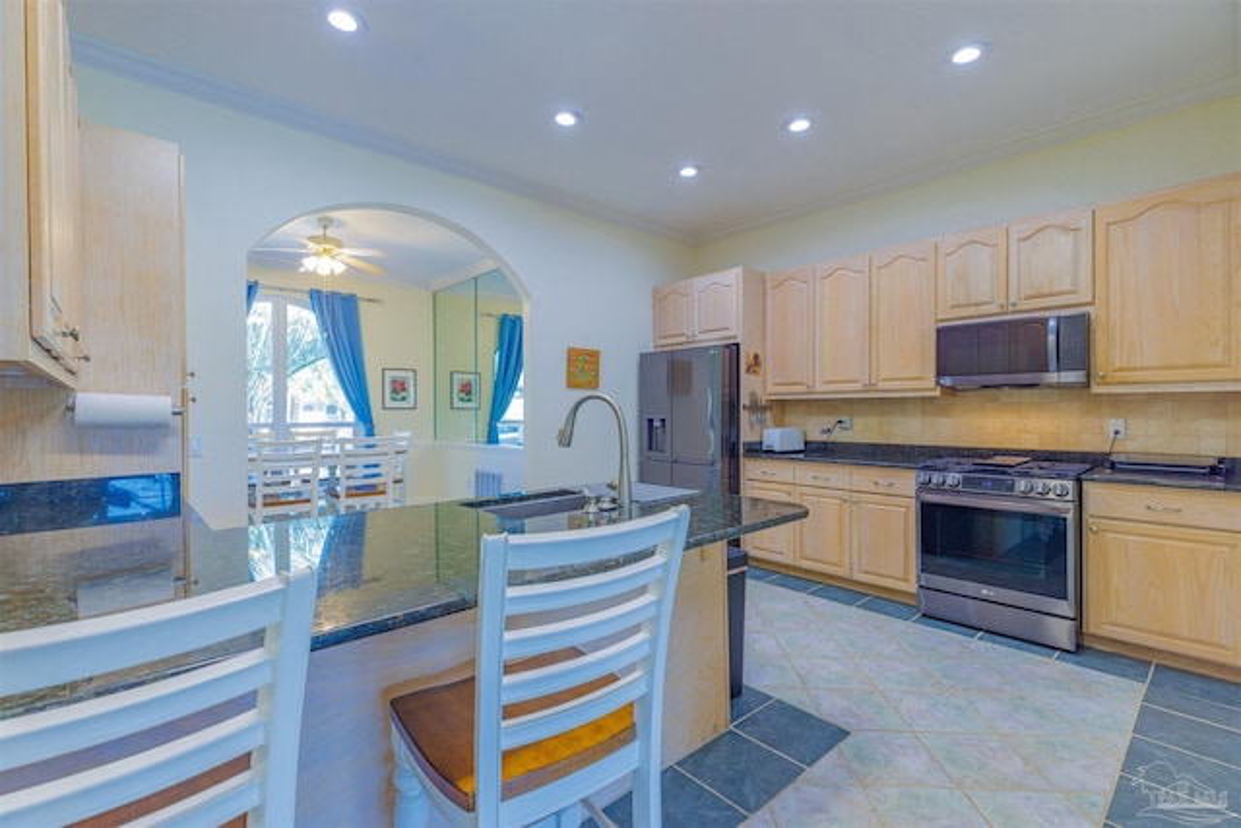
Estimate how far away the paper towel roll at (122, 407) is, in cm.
186.9
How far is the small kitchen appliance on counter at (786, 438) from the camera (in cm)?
419.1
